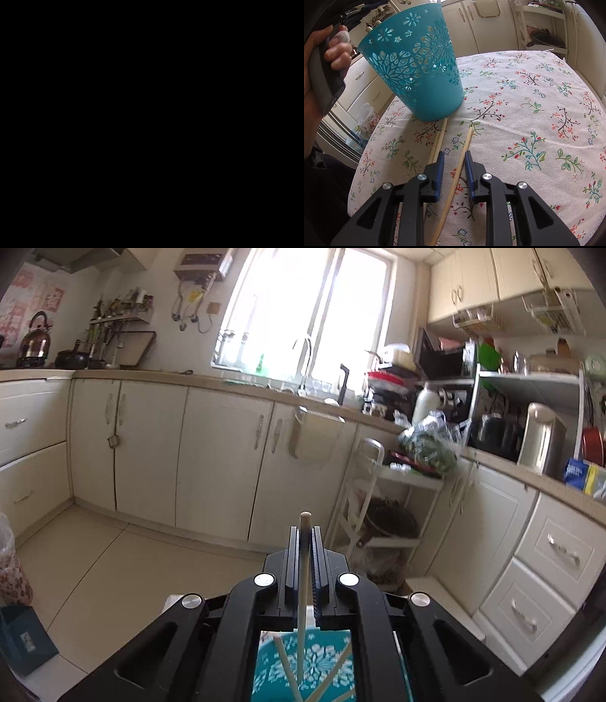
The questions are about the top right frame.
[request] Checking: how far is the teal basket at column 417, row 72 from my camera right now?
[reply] The camera is 11.5 centimetres from the teal basket at column 417, row 72.
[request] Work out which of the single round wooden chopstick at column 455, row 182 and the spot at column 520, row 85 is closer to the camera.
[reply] The single round wooden chopstick at column 455, row 182.
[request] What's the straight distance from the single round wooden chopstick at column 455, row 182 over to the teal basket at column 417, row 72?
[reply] Looks like 12.7 centimetres.
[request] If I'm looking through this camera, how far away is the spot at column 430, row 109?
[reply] Roughly 16.5 centimetres.
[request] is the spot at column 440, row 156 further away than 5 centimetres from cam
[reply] yes
